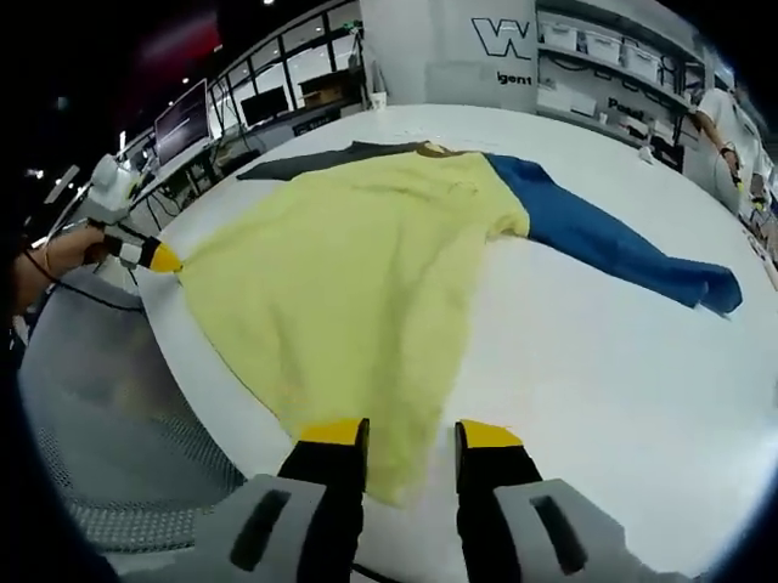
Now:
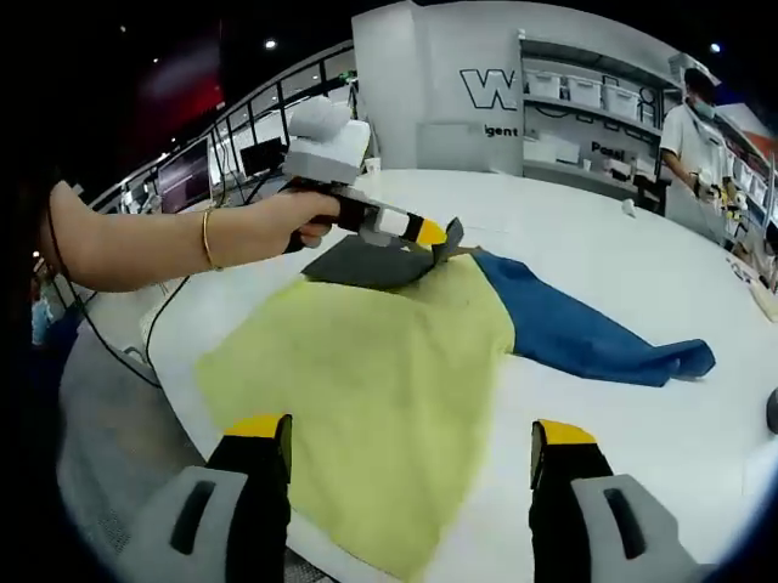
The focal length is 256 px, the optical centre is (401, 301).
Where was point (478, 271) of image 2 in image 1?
[487, 165]
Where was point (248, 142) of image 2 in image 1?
[249, 94]
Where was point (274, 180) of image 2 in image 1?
[276, 126]
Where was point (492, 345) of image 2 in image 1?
[500, 227]
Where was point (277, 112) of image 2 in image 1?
[279, 65]
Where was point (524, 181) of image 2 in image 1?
[536, 117]
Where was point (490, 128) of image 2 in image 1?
[503, 75]
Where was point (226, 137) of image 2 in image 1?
[226, 94]
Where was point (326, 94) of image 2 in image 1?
[330, 44]
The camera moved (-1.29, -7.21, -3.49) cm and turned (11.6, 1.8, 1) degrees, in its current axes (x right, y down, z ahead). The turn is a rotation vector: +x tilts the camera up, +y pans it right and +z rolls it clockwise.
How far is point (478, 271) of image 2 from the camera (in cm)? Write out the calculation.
Same point in image 1: (487, 165)
Lens distortion: too large to triangulate
Estimated depth ~ 36.1 cm
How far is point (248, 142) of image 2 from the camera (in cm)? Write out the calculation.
Same point in image 1: (249, 94)
Lens distortion: too large to triangulate
Estimated depth ~ 370.4 cm
